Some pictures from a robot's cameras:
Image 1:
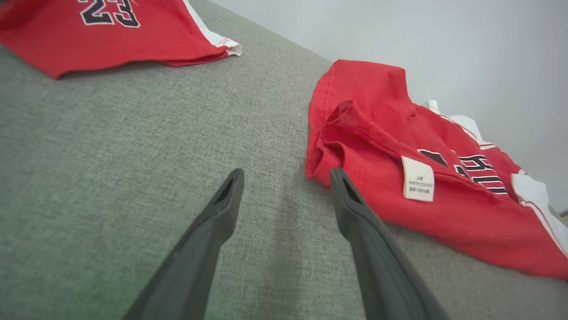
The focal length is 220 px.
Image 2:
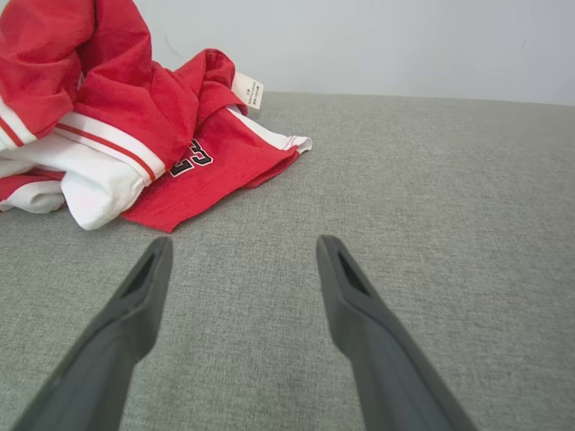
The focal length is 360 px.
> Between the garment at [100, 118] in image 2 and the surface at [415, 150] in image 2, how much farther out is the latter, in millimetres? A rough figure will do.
78 mm.
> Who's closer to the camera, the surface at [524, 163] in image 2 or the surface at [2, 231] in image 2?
The surface at [2, 231] in image 2.
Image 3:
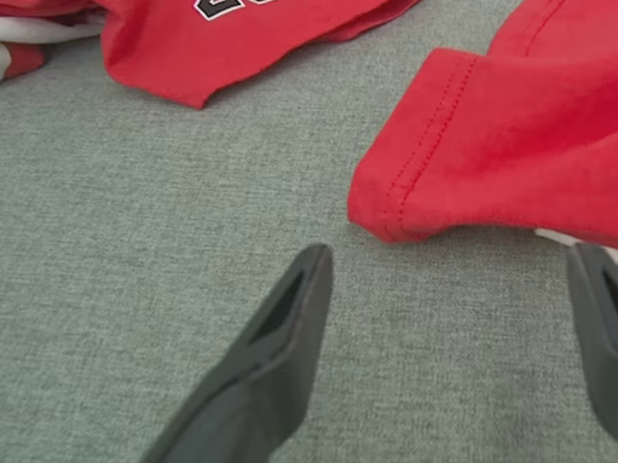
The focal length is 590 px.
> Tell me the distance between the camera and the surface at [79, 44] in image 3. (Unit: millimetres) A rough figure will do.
274 mm.
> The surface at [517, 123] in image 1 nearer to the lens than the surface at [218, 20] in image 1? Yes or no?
No.
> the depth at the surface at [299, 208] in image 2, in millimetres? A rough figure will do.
232 mm.
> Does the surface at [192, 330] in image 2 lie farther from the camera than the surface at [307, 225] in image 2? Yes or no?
No.
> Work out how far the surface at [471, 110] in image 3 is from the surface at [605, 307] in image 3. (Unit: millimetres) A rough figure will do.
105 mm.
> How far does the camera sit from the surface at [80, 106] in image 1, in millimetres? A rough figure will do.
107 mm.
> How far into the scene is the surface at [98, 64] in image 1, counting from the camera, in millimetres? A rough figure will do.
118 mm.
